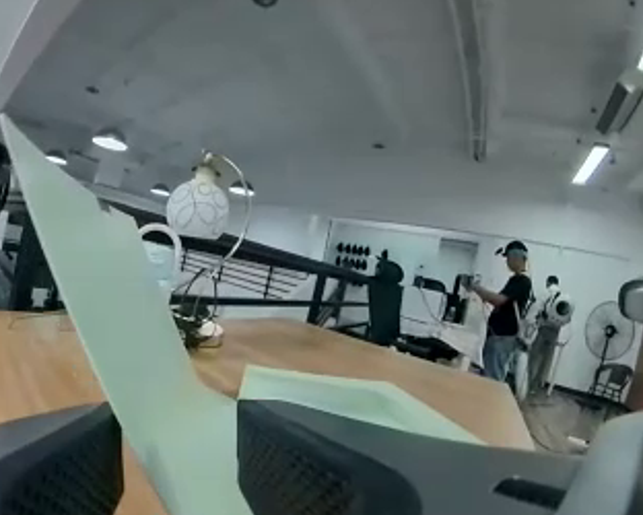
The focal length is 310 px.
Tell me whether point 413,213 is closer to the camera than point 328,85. no
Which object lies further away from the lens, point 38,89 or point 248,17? point 38,89
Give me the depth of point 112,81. 11.8 feet
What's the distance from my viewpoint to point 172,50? 10.5 feet
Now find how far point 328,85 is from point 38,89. 15.7 feet
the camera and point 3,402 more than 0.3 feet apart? yes
